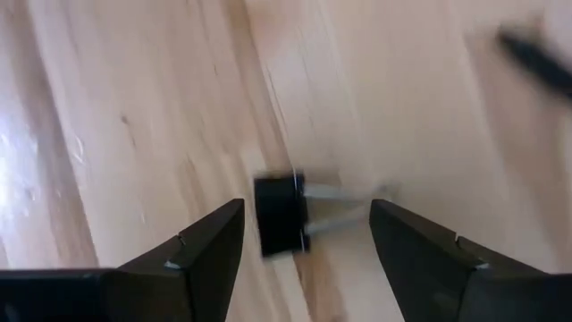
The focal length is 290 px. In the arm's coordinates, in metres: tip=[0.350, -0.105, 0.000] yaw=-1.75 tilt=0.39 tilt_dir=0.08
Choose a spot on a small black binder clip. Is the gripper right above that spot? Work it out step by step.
Small black binder clip: pixel (279, 215)
Where the gripper would land: (315, 208)
Offset right in the picture: about -0.015 m
Offset up in the picture: about -0.002 m
Picture right, in the arm's axes = (cos(yaw), sin(yaw)) = (cos(-1.75), sin(-1.75)) = (-0.178, -0.984)
Picture up, in the arm's axes = (-sin(yaw), cos(yaw)) = (0.984, -0.178)
Move = offset right * picture right + offset up * picture up = -0.015 * (-0.178, -0.984) + (-0.002) * (0.984, -0.178) = (0.001, 0.015) m
New position = tip + move = (0.350, -0.105) + (0.001, 0.015) = (0.351, -0.090) m
Distance to move = sqrt(0.001^2 + 0.015^2) = 0.015 m
Lined up (within 0.02 m)? 0.015 < 0.02, so yes
